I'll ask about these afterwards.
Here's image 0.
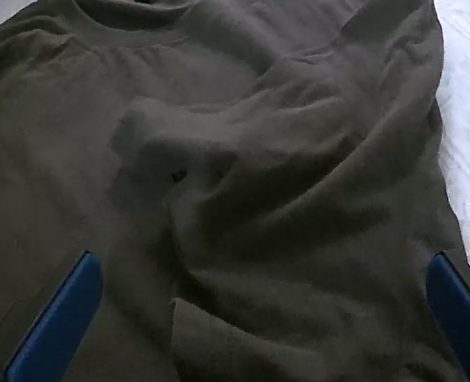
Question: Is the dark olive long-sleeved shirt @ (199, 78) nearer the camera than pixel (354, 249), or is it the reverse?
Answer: Pixel (354, 249)

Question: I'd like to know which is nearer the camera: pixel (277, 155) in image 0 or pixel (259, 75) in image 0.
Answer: Pixel (277, 155) in image 0

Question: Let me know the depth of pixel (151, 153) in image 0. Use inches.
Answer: 7.5 inches

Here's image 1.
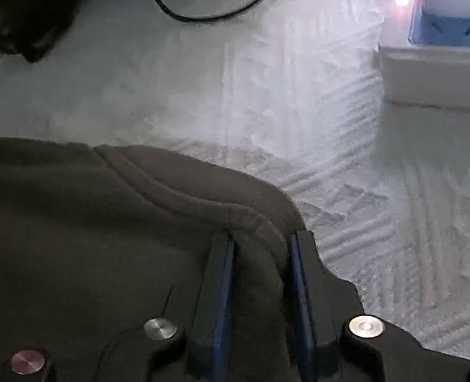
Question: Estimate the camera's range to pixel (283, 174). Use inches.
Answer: 6.2 inches

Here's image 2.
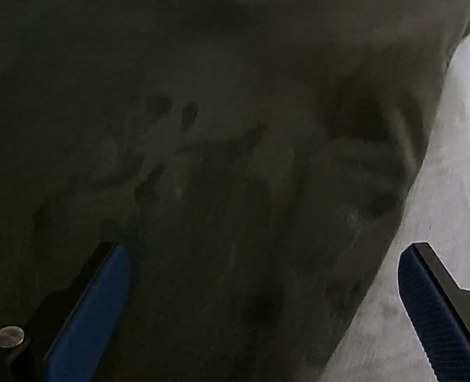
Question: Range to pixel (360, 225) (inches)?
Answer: 5.0 inches

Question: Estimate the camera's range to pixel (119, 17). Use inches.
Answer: 7.1 inches

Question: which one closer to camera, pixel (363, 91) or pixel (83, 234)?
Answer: Pixel (83, 234)

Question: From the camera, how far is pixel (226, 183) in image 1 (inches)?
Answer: 5.7 inches

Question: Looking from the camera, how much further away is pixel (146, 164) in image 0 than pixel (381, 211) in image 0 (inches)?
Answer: 1.6 inches

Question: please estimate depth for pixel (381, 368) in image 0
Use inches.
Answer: 4.8 inches

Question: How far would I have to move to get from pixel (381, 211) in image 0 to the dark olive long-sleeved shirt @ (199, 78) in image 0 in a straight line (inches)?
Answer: 5.3 inches

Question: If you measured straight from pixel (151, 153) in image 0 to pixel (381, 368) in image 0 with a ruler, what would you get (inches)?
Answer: 5.1 inches

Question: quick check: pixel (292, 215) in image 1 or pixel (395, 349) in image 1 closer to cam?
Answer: Pixel (395, 349) in image 1

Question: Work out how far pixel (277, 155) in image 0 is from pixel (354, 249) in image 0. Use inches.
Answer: 2.0 inches

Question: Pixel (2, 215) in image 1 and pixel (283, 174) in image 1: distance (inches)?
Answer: 4.7 inches

